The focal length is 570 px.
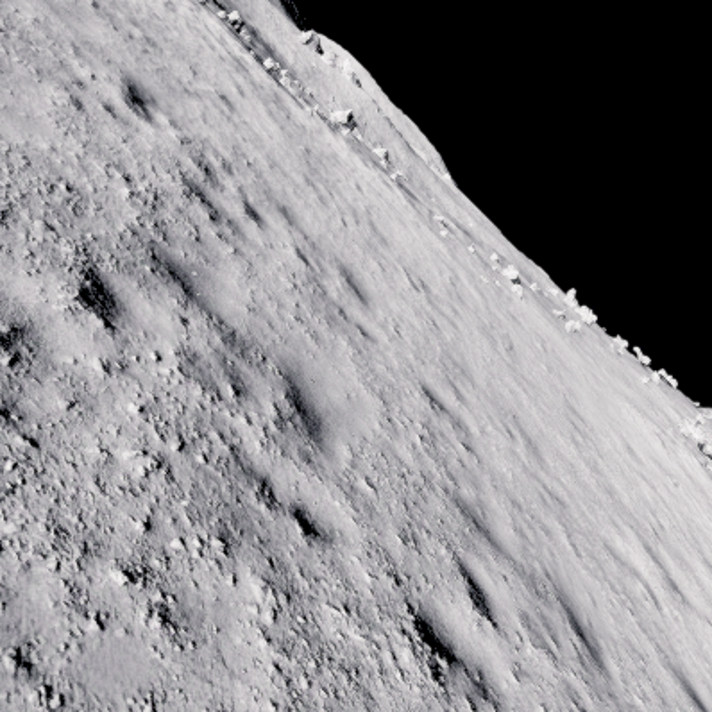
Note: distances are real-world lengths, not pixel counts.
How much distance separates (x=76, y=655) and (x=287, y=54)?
84.7 metres

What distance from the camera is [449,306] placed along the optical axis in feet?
41.9

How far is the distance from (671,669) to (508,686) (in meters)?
4.26

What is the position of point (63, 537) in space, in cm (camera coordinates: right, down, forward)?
(-138, 88, 299)

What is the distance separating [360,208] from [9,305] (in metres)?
10.6

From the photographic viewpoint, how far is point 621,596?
786 cm

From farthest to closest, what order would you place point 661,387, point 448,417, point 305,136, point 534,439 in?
point 661,387 > point 305,136 > point 534,439 > point 448,417

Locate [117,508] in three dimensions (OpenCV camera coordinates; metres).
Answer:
(-1.27, 0.83, 3.32)

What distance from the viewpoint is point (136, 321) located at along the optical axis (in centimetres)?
469

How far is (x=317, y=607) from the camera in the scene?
384 cm

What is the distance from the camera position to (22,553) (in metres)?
2.80

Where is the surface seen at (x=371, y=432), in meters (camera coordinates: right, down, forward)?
(0.20, 0.82, 6.16)

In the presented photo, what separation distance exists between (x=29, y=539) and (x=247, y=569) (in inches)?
49.0

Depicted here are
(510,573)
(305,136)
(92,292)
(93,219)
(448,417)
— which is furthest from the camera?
(305,136)

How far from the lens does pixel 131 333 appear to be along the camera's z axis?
4526 mm

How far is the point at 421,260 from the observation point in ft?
46.2

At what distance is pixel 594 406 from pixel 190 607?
14.0m

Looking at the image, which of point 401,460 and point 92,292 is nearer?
point 92,292

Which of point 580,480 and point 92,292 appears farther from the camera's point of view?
point 580,480

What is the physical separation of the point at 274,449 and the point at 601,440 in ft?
35.7

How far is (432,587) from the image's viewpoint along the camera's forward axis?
4.89m

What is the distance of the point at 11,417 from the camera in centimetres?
328

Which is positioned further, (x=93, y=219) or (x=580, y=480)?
(x=580, y=480)
